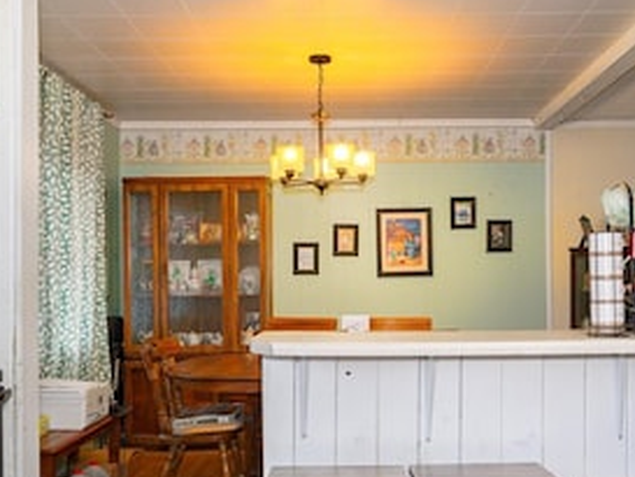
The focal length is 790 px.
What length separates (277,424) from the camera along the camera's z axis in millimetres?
2393

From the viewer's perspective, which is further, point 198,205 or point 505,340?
point 198,205

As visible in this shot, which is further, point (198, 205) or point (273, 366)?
point (198, 205)

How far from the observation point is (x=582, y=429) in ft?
8.01

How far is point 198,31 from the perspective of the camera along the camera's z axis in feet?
12.7

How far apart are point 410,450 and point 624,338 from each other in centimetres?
72

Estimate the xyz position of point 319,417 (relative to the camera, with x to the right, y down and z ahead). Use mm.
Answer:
(6, 548, 2402)

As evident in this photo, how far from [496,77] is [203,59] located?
1766 mm

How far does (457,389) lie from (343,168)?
7.45 feet

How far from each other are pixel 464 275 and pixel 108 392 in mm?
2993

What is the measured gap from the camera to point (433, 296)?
606 cm

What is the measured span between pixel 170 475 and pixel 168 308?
199 cm

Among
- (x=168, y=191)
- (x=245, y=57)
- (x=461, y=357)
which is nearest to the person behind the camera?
(x=461, y=357)

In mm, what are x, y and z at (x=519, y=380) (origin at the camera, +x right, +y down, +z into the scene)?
(619, 437, 2432)

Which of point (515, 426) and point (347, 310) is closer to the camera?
point (515, 426)

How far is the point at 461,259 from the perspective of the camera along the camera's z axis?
6075 mm

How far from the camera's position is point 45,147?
14.0 ft

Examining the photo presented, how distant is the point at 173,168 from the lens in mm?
6070

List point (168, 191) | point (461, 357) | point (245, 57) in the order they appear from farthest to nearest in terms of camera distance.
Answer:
point (168, 191), point (245, 57), point (461, 357)

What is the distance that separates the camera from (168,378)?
12.9ft

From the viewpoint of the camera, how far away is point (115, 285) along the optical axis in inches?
230

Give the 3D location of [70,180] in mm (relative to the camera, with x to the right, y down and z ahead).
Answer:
(-1455, -339, 4661)

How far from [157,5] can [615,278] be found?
2.23 m
